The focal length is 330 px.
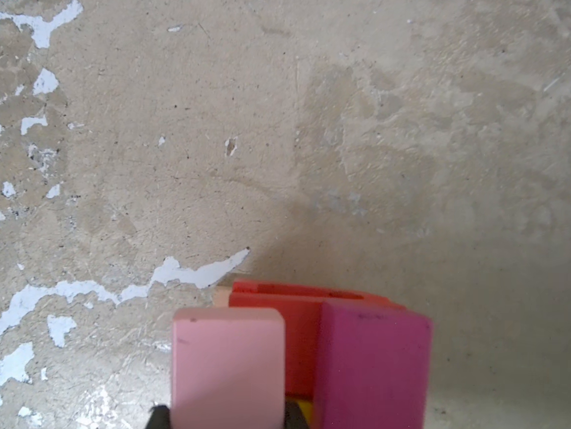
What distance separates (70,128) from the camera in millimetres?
169

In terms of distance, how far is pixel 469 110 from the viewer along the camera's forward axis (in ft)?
0.652

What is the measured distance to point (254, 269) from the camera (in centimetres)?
17.3

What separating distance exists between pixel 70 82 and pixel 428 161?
0.197 metres

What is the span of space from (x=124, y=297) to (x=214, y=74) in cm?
12.3

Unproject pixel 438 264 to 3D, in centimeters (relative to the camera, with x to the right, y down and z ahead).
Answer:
(7.4, 2.4, 18.6)

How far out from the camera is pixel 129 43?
0.589 feet

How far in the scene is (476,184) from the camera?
0.637 ft

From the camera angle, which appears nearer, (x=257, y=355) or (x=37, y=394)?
(x=257, y=355)

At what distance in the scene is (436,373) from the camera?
179 mm

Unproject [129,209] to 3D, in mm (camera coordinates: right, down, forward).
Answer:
(-84, -3, 168)

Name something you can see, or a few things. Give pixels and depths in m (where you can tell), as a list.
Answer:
- red block (289, 320)
- magenta block (372, 403): 0.099 m
- upright pink block (227, 361): 0.079 m

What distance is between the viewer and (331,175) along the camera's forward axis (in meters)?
0.185

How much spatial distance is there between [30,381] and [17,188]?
98 millimetres

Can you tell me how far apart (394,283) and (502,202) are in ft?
0.217

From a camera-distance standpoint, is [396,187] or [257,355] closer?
[257,355]

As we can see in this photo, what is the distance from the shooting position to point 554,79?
207 mm

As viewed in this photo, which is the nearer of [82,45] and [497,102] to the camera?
[82,45]
